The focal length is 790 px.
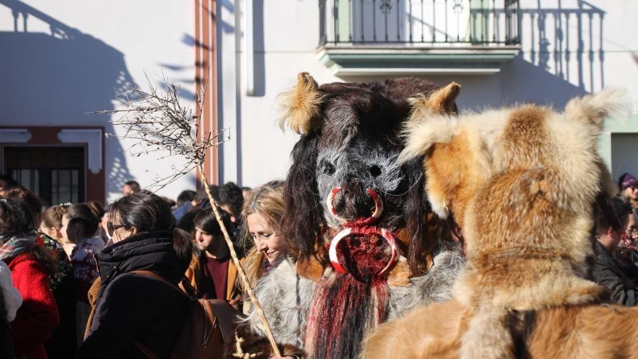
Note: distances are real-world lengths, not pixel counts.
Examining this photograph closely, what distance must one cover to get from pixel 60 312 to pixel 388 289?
2437 mm

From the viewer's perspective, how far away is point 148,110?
2.74 m

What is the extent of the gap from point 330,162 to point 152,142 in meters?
0.61

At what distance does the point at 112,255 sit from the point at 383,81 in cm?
129

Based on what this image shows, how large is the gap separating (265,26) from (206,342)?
8.02 meters

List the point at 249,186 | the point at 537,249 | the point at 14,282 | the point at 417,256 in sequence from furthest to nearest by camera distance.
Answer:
the point at 249,186 → the point at 14,282 → the point at 417,256 → the point at 537,249

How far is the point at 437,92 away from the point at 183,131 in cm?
92

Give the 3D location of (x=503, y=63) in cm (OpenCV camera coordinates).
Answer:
(256, -161, 1093)

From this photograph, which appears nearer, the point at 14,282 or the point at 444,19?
the point at 14,282

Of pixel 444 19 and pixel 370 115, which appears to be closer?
pixel 370 115

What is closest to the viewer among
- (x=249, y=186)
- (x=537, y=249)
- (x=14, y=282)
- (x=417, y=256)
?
(x=537, y=249)

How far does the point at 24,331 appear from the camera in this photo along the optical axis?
12.1ft

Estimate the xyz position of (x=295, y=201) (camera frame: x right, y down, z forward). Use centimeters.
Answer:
(-8, 8, 279)

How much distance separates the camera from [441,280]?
2607 millimetres

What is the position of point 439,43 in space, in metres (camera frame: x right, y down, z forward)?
(1.70, -1.91, 11.06)

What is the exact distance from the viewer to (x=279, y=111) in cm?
291

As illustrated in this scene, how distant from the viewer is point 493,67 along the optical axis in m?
10.7

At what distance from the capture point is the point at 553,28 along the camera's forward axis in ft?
36.0

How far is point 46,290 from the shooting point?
3.77m

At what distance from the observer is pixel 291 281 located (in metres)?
2.84

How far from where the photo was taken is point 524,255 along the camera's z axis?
1754mm

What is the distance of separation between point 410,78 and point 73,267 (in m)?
2.73

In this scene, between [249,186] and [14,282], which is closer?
[14,282]
